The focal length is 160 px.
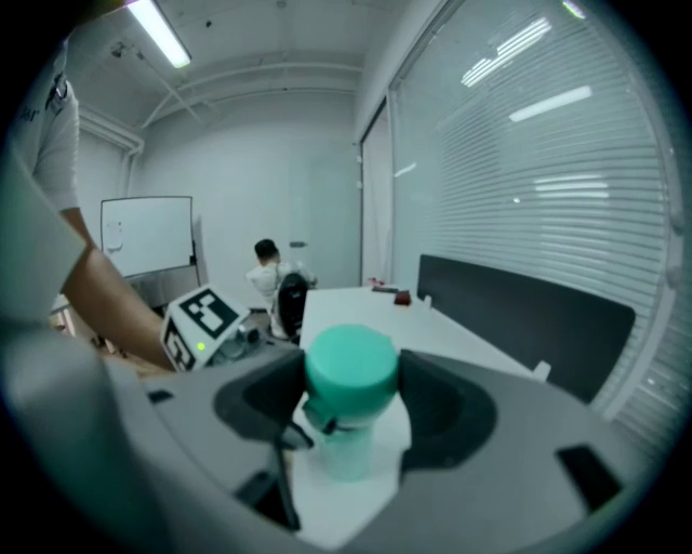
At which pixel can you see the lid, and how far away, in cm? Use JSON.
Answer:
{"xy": [349, 368], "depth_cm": 8.0}

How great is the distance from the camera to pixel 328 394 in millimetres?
74

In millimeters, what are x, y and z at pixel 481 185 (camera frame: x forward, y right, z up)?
(448, 481, 312)

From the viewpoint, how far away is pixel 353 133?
77.74 inches

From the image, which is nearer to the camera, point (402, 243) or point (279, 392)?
point (279, 392)

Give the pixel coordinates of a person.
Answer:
(270, 280)

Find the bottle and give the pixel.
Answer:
(347,460)

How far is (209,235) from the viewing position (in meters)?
1.953

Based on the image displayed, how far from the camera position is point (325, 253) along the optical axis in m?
2.164

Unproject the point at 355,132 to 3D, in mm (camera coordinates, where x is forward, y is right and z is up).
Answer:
(1944, 95, 2036)

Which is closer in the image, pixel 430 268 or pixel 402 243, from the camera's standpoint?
pixel 430 268

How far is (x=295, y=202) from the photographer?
1.976 metres

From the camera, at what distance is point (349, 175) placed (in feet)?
6.461

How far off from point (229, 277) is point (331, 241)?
163.3cm

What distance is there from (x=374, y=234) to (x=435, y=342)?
220.1 centimetres

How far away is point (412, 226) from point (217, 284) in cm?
271.4

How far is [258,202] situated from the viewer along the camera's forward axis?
1.993 m

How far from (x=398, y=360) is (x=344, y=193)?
221.8 centimetres

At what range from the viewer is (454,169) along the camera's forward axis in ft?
1.825

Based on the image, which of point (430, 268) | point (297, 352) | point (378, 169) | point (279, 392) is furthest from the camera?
point (378, 169)
